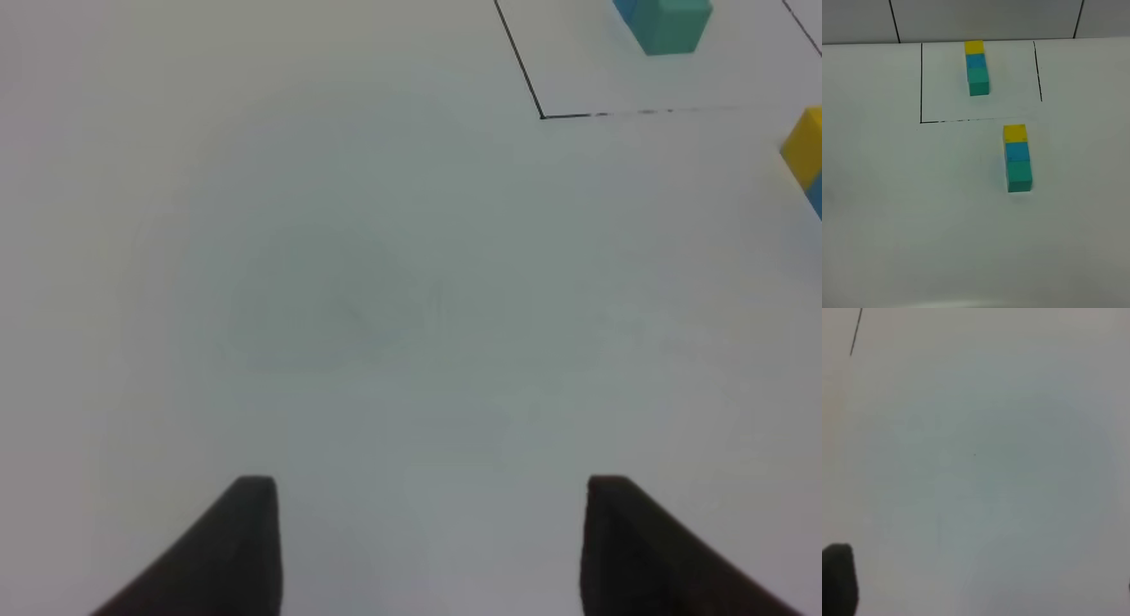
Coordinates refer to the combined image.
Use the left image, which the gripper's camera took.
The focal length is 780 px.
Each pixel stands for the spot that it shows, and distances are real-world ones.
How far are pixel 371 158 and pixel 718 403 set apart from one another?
0.23m

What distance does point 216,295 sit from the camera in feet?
1.26

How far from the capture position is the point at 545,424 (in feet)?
1.15

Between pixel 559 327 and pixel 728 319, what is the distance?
0.280 ft

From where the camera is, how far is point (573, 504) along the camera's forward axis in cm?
33.4

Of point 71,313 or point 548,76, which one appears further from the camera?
point 548,76

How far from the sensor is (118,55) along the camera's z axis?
0.49 meters

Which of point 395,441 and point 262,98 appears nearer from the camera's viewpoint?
point 395,441

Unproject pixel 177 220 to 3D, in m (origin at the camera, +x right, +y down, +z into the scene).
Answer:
(-0.122, -0.044, 0.412)

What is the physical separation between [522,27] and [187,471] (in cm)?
37.0

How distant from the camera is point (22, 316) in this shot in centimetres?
36.9

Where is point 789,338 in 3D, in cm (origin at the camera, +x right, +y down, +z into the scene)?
(18.5, 1.7, 38.5)

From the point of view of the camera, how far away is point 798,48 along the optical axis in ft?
1.75

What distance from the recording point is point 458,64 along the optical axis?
0.51 m

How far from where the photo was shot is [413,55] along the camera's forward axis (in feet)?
1.67

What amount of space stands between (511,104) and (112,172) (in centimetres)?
23.7

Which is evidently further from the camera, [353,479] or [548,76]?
[548,76]

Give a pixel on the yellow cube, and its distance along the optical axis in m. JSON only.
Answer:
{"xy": [804, 144], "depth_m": 0.464}
